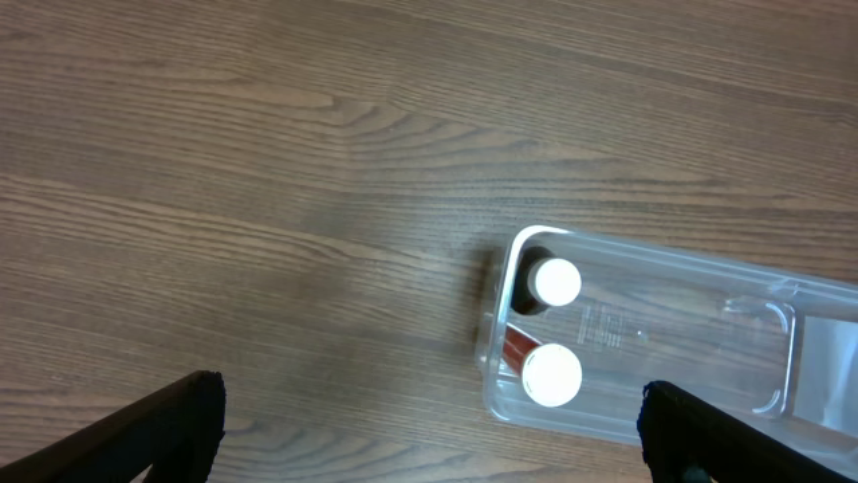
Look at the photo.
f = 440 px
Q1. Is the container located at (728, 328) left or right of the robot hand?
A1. right

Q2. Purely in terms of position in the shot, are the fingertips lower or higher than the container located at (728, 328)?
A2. lower

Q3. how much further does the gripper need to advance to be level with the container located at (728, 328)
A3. 25.6 centimeters

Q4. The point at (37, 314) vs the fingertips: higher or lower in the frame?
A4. higher

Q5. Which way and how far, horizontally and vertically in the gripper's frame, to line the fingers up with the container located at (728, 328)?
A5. right: 27.8 centimeters, down: 17.6 centimeters

